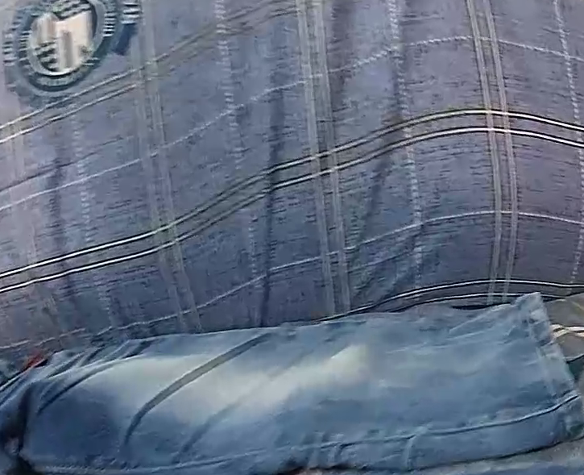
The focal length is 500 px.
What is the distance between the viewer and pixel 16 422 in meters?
0.29

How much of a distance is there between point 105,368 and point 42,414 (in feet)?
0.20

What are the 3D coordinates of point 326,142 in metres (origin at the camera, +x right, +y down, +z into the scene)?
(0.028, -0.082, 0.416)

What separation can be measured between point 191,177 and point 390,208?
17.3 centimetres

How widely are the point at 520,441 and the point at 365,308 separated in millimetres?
217

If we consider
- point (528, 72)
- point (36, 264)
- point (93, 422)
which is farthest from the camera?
point (36, 264)

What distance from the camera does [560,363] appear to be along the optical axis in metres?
0.29

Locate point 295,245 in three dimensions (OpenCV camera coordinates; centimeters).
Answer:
(0.3, 0.7, 43.3)

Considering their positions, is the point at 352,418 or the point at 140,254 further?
the point at 140,254

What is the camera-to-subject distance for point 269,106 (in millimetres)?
420

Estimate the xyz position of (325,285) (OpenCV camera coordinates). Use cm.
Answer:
(2.9, 4.3, 44.1)

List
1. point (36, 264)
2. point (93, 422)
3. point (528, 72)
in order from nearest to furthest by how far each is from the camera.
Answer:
point (93, 422) → point (528, 72) → point (36, 264)

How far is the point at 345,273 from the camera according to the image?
1.431 ft

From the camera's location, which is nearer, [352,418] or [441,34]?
[352,418]

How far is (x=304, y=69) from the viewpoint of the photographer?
1.355ft

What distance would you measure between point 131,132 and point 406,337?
0.987 feet

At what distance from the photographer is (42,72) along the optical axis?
439 millimetres

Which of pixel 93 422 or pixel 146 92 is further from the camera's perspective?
pixel 146 92

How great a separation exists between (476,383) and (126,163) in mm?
347

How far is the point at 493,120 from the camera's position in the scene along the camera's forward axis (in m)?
0.40

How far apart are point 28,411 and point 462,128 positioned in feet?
1.31

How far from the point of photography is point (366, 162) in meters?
0.41

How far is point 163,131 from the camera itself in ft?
1.42
